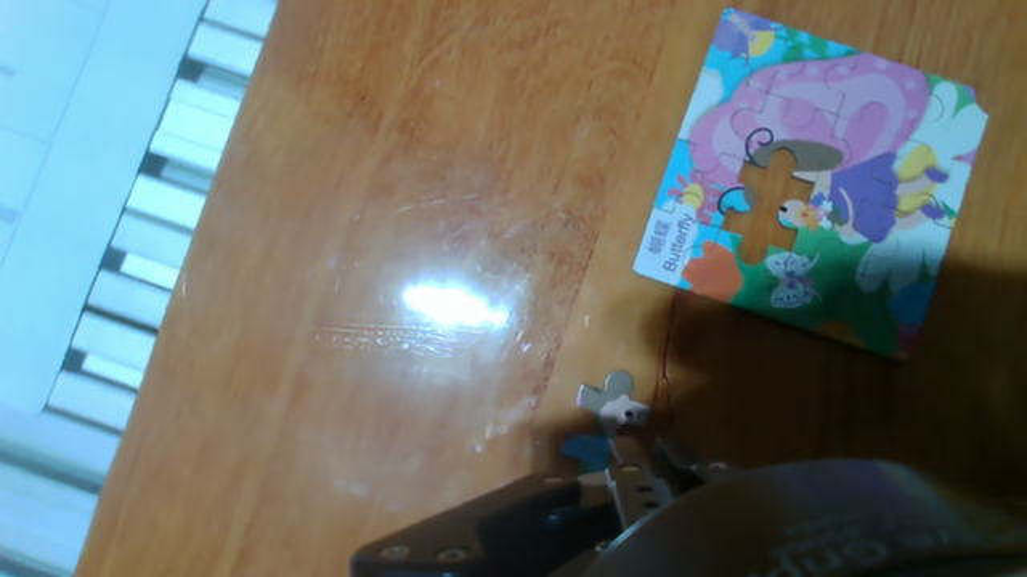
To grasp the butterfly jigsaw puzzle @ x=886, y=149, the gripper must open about 12.0 cm.
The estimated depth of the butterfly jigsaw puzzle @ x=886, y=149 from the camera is 30.8 cm.
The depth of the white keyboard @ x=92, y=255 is 31.9 cm.
